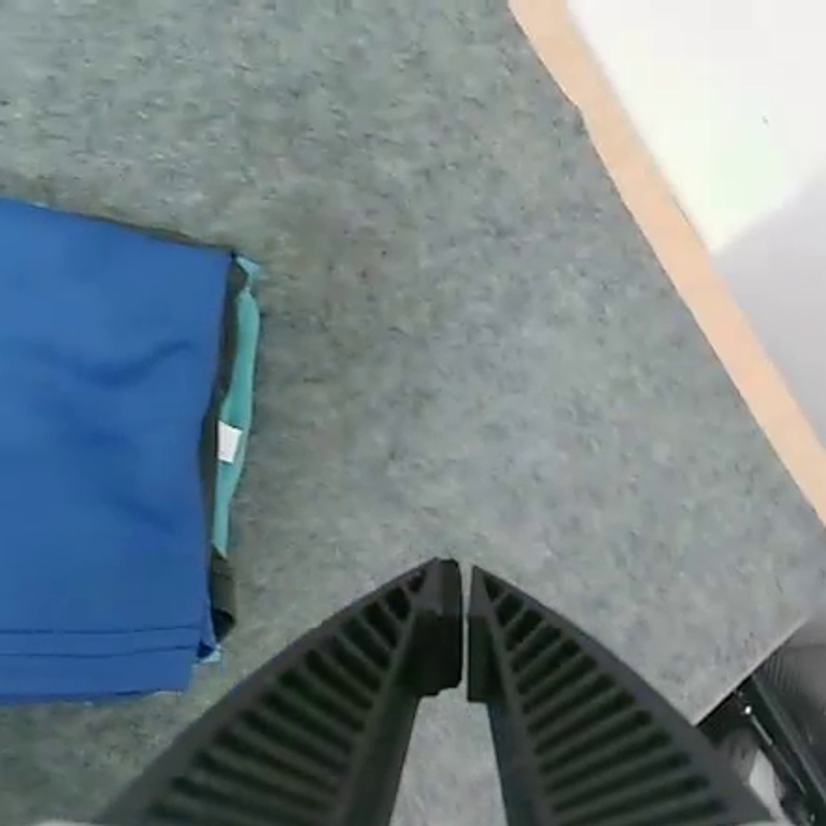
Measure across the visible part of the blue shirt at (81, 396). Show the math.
True span ≈ 15.9 cm
Endpoints: (81, 215), (81, 699)
Apparent span = 699 - 215 = 484 px
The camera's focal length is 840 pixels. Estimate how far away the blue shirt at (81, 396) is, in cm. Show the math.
Distance = focal length × true span / apparent span = 840 × 15.9 / 484 = 27.6 cm
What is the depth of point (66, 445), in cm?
26.3
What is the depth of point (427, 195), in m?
0.410
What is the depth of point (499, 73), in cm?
44.9
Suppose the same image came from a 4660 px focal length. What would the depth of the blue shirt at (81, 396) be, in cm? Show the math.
Distance = focal length × true span / apparent span = 4660 × 15.9 / 484 = 153.1 cm
